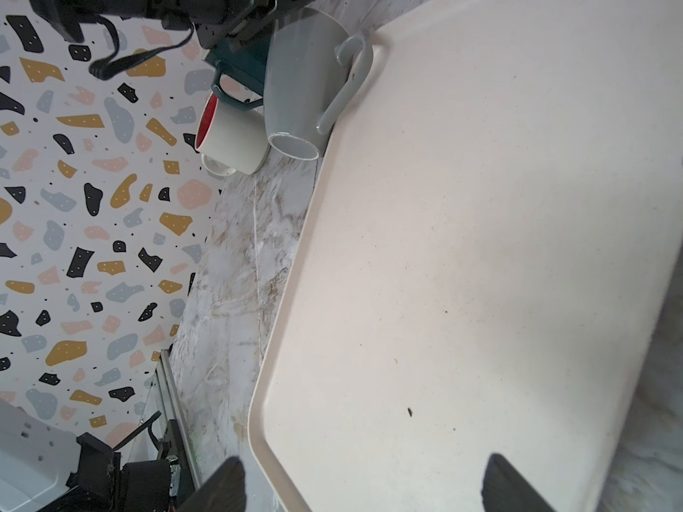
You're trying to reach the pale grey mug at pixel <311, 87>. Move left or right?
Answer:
left
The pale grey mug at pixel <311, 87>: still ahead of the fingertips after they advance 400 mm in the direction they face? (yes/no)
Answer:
No.
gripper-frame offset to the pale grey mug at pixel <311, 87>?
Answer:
51 mm to the left, 108 mm up, 275 mm forward.
